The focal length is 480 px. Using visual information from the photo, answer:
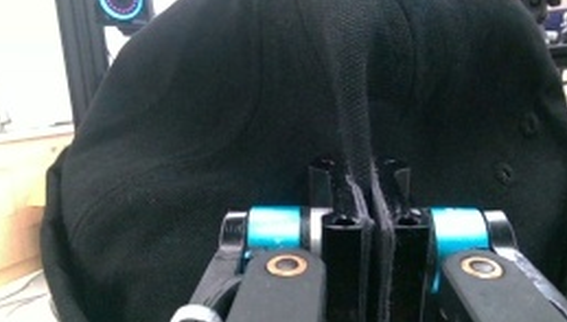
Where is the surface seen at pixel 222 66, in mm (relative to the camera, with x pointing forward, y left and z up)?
(140, 18, 27)

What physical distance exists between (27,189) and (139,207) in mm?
3203

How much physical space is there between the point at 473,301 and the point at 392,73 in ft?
0.24

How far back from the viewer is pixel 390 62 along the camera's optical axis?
0.412 feet

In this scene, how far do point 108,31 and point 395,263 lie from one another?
1.28 metres

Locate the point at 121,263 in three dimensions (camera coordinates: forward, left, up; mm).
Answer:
(136, 45, -29)

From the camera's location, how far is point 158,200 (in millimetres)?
134

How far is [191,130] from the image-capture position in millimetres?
143

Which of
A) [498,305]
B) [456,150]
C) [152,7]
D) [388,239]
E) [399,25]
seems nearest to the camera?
[498,305]

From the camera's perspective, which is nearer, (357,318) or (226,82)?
(357,318)

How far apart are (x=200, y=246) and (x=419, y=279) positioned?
0.06 m

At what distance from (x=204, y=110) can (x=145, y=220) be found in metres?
0.04

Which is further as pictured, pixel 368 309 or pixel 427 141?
pixel 427 141

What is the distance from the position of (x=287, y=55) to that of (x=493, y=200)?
0.08 m

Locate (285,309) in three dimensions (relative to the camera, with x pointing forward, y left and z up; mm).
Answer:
(66, 0, -21)

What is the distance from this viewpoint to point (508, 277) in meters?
0.07

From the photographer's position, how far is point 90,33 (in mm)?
1212

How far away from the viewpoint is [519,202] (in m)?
0.14

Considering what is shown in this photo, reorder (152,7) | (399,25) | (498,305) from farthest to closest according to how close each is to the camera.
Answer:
(152,7) > (399,25) > (498,305)

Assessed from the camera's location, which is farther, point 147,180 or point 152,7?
point 152,7

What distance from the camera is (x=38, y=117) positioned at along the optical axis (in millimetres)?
3505

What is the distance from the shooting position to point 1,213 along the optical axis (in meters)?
2.79

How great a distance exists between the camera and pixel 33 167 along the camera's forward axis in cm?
300.9
